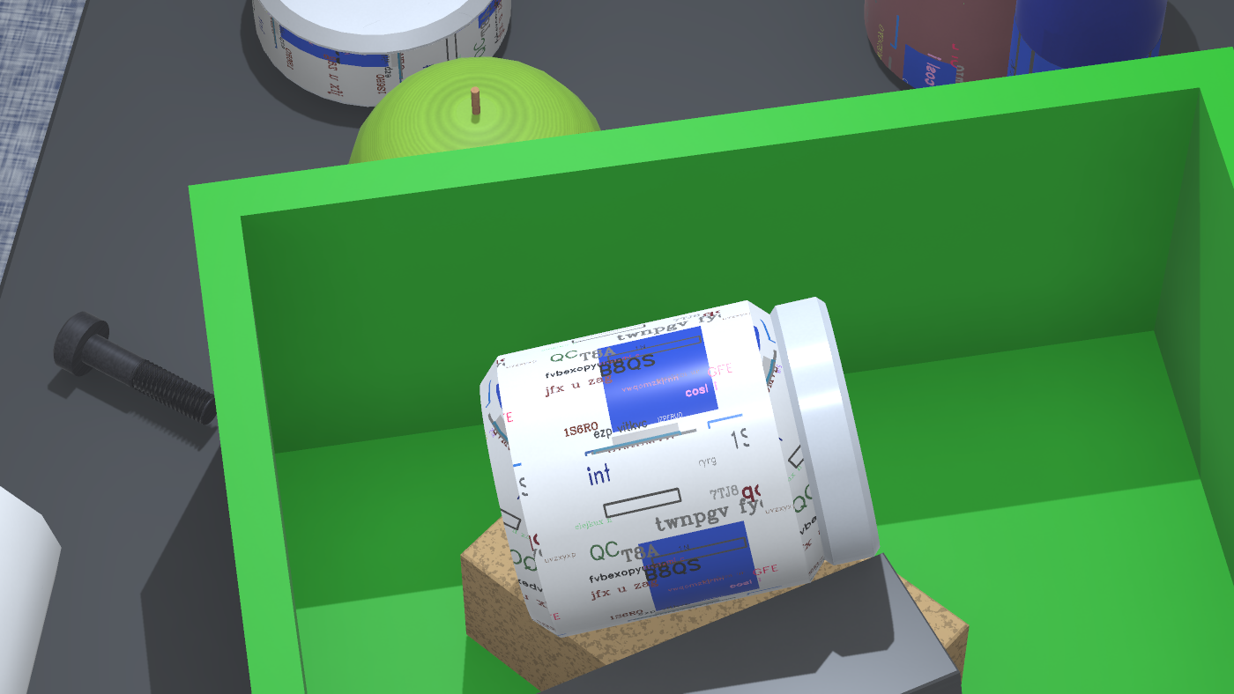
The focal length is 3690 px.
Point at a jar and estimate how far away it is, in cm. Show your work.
Pixel: (676, 464)
Edges: (499, 503), (854, 424)
Size in the image = sqrt((854 - 499)^2 + (503 - 424)^2) = 364 px
Actual size: about 9.4 cm
Depth = focal length * actual size / size in the image = 3690 * 9.4 / 364 = 95.3 cm
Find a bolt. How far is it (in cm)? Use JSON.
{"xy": [127, 367], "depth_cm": 112.4}
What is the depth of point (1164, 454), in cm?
111.5
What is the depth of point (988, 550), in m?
1.095
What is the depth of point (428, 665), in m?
1.074
